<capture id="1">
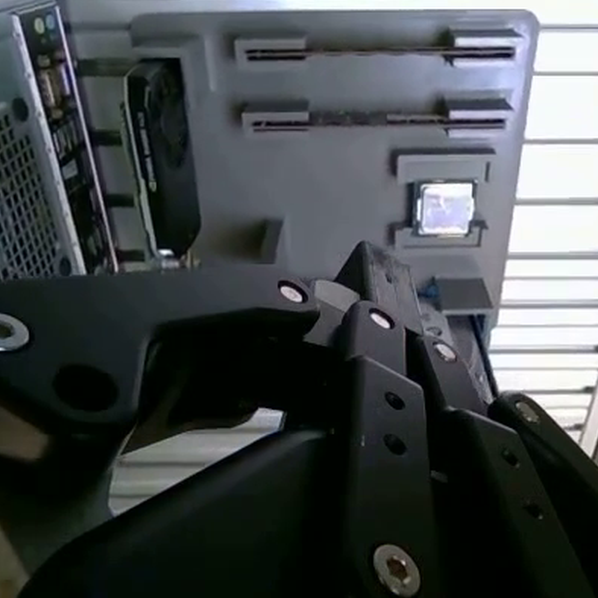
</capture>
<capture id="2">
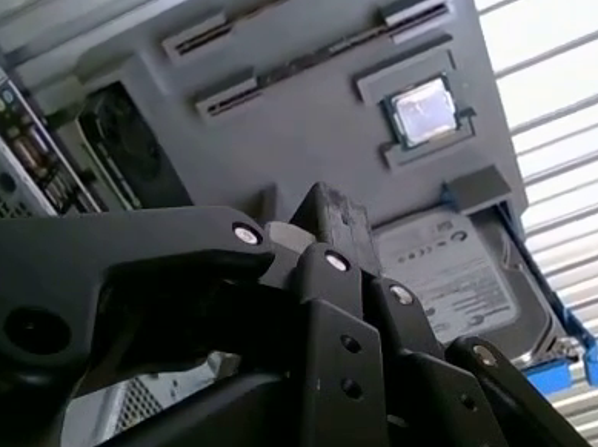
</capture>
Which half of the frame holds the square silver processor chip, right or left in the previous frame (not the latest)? right
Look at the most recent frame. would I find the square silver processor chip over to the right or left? right
